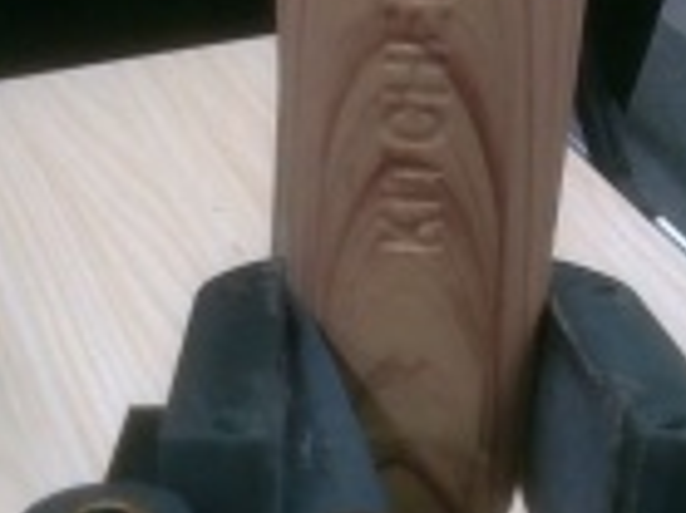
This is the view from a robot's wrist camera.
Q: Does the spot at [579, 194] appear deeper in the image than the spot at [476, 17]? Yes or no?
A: Yes.
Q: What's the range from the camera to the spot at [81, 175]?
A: Around 54.6 cm.
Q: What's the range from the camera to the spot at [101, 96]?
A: Around 60.2 cm.
